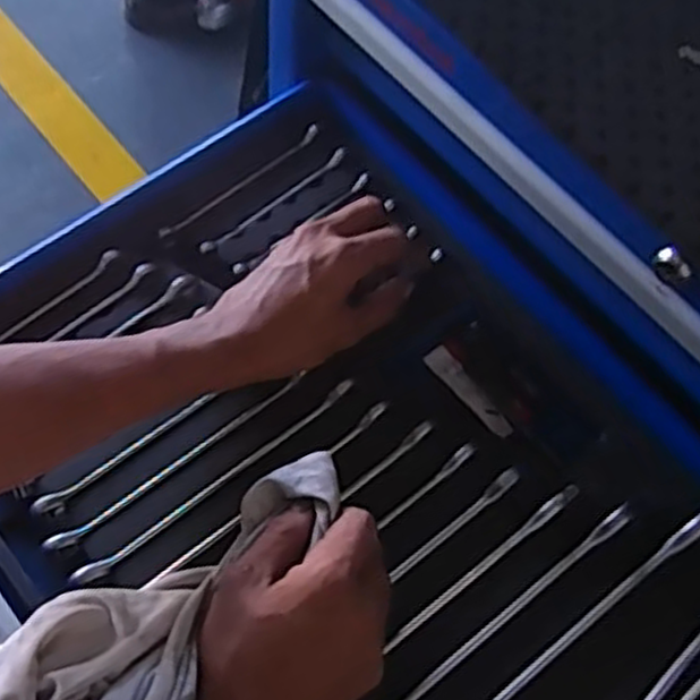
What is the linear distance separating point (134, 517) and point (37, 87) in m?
1.410

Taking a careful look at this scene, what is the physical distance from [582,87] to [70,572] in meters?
0.395

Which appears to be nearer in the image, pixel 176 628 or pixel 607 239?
pixel 176 628

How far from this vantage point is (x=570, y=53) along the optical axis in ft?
1.598

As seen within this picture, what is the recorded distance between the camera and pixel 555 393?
59.3 cm

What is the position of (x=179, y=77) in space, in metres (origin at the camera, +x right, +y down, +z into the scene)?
(-0.328, -0.510, 1.628)

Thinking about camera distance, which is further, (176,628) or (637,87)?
(637,87)

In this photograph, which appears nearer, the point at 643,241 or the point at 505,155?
the point at 643,241

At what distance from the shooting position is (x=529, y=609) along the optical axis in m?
0.504

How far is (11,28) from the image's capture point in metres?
1.730

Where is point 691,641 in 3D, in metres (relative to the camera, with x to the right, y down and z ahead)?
(0.201, 0.174, 0.501)

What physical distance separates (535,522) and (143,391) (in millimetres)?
250

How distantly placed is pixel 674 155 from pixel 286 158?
0.278 meters

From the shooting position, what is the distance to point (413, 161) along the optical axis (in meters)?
0.654

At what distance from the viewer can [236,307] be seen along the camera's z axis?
20.11 inches

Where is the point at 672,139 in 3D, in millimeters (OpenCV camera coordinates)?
(165, -106, 463)

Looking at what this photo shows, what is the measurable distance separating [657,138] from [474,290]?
0.176m

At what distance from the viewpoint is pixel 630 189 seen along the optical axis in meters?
0.453

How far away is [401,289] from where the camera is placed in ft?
1.905

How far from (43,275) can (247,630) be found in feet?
0.960

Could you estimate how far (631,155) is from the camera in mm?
459
